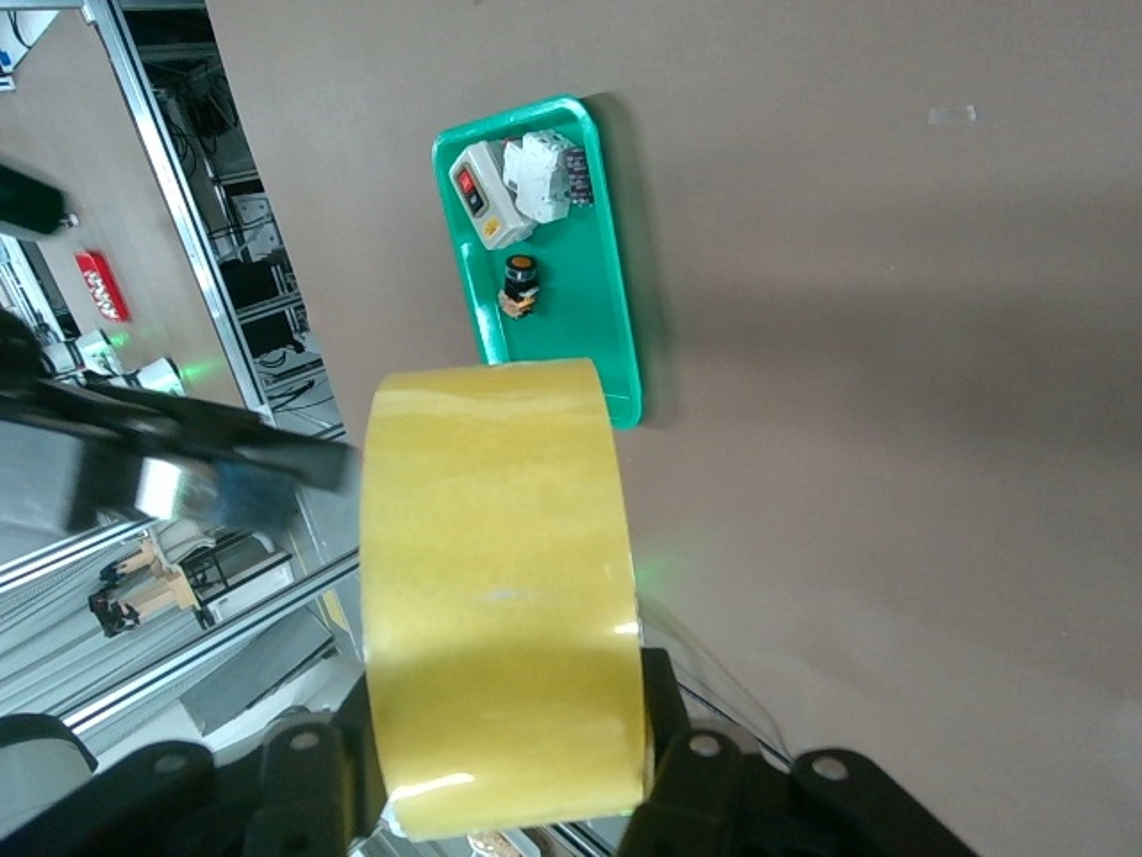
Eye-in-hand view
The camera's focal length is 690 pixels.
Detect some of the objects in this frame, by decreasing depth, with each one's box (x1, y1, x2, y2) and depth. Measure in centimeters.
1. green plastic tray: [434, 96, 642, 428]; 75.5 cm
2. white circuit breaker: [503, 132, 573, 223]; 67.0 cm

